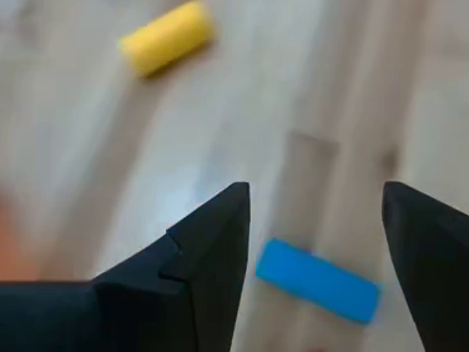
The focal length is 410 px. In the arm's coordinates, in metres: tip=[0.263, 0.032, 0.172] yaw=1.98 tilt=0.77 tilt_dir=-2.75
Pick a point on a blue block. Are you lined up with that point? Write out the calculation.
Blue block: at (316, 278)
Where the gripper would land if it went straight down: (292, 262)
Gap right in the image ≈ 0.014 m
Gap up in the image ≈ -0.010 m
Image right, in the arm's axes = (cos(yaw), sin(yaw)) = (cos(1.98), sin(1.98)) = (-0.398, 0.917)
Image up, in the arm's axes = (-sin(yaw), cos(yaw)) = (-0.917, -0.398)
Move = gap right × image right + gap up × image up = 0.014 × (-0.398, 0.917) + (-0.010) × (-0.917, -0.398) = (0.004, 0.017) m
New position = tip + move = (0.263, 0.032) + (0.004, 0.017) = (0.267, 0.049) m
Length of the move = √(0.004² + 0.017²) = 0.017 m
Lined up (within 0.02 m)? 0.017 < 0.02, so yes
